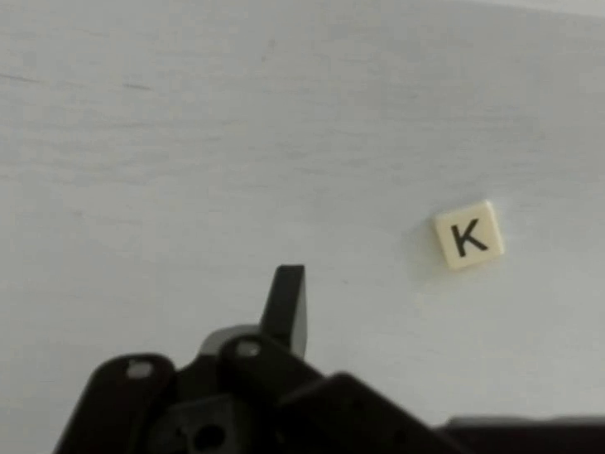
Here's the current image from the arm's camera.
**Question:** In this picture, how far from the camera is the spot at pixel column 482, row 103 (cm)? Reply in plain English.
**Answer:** From the lens, the spot at pixel column 482, row 103 is about 17.4 cm away.

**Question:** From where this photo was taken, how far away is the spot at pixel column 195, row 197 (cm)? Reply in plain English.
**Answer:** The spot at pixel column 195, row 197 is at a depth of 19.7 cm.

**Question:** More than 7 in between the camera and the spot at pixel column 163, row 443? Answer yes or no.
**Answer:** No.

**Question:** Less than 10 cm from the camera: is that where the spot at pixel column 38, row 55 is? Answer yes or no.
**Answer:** No.

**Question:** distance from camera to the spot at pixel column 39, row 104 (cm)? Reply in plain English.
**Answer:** The distance from the camera to the spot at pixel column 39, row 104 is 19.1 cm.

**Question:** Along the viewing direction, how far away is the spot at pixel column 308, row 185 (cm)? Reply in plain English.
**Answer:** Along the camera's viewing axis, the spot at pixel column 308, row 185 is 19.0 cm out.

